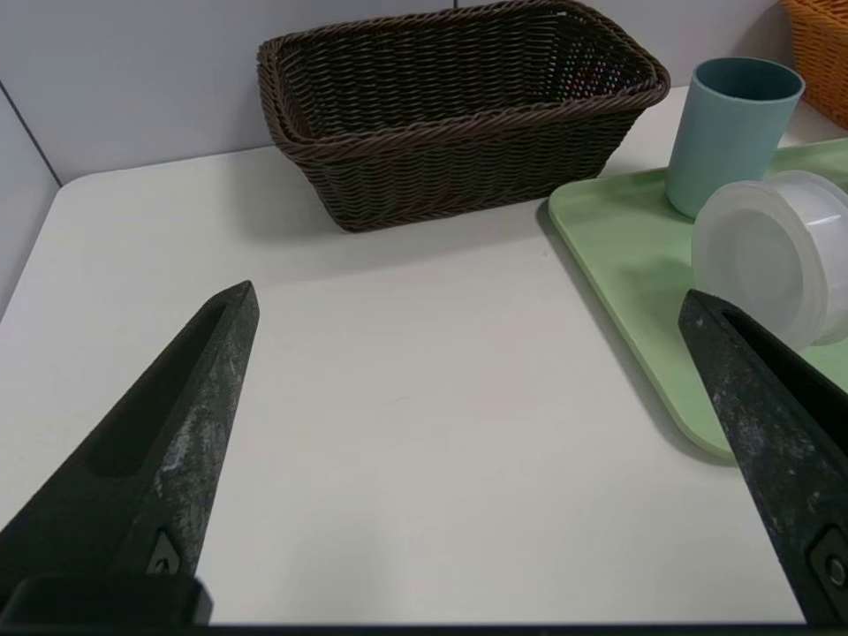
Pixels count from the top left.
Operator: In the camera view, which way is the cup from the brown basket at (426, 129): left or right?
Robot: right
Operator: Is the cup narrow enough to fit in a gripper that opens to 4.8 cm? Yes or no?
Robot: No.
